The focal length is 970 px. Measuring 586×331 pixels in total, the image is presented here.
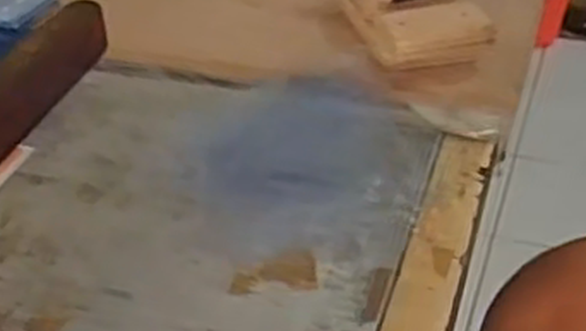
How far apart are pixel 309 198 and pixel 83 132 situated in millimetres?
185

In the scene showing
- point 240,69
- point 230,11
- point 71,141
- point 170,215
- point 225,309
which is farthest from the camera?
point 230,11

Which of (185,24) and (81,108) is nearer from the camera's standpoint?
(81,108)

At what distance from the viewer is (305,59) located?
75.5cm

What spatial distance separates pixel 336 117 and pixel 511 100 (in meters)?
0.129

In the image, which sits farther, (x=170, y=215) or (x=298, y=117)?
(x=298, y=117)

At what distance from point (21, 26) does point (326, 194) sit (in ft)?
0.923

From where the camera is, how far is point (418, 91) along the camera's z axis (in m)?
0.726

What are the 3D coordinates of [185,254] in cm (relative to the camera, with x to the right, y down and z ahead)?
(-6.3, 5.2, 56.9)

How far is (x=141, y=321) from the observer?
52.2 cm

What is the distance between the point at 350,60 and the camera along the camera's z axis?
75.5 centimetres

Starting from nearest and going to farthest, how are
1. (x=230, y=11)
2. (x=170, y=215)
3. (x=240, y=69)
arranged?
(x=170, y=215), (x=240, y=69), (x=230, y=11)

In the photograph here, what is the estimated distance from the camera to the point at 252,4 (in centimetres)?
84.1

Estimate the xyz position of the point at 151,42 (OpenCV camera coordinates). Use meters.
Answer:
(-0.113, -0.098, 0.774)

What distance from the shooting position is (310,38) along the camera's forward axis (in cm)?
78.4

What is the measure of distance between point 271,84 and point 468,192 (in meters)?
0.177

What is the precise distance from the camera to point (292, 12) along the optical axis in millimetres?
824

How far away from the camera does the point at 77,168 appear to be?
653 mm

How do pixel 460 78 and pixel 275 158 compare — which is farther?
pixel 460 78

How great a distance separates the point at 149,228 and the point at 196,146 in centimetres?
9.2

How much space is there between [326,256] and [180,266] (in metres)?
0.085

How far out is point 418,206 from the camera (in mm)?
606

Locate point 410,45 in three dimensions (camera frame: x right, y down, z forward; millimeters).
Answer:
(85, -87, 718)
